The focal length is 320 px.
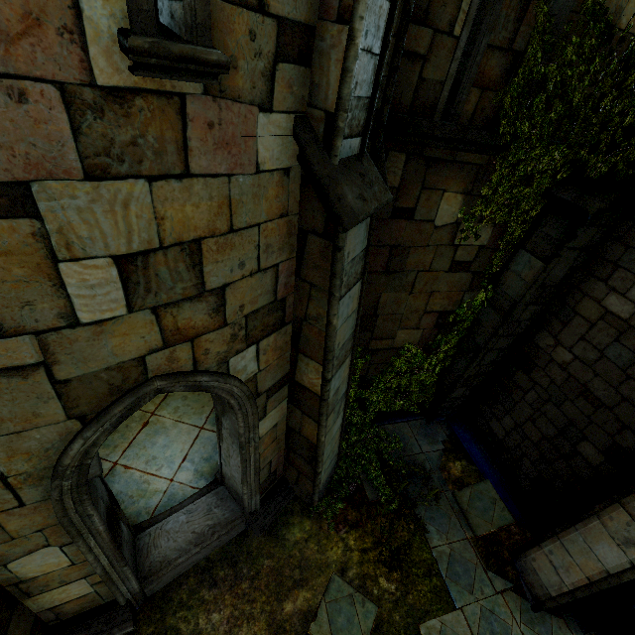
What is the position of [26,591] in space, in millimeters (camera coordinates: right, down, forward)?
(-3151, 2969, 3436)

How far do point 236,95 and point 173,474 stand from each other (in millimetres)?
6216

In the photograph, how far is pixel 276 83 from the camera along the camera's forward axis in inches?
88.2

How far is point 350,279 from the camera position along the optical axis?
3498 mm

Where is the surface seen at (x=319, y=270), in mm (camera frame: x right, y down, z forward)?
(25, -481, 3242)

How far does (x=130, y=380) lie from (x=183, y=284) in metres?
0.91

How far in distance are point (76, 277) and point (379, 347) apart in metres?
5.27

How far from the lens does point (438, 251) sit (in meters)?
5.43

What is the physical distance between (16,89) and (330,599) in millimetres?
6382

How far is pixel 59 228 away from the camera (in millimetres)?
1785

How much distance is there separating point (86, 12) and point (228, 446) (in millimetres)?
4525

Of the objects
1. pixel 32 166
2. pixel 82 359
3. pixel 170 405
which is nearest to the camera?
pixel 32 166

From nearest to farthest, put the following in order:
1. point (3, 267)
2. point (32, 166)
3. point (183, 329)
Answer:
point (32, 166)
point (3, 267)
point (183, 329)

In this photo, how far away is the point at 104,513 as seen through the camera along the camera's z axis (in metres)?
3.51

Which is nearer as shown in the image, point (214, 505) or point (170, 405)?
point (214, 505)

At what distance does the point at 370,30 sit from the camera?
2.33m

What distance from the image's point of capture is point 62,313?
6.63ft

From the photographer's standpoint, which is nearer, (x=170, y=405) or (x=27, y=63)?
(x=27, y=63)

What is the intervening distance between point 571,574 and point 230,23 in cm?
741

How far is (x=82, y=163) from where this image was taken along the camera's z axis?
1.70m

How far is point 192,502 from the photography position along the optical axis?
5.59 metres

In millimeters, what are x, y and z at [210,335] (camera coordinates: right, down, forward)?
(-964, 166, 2869)
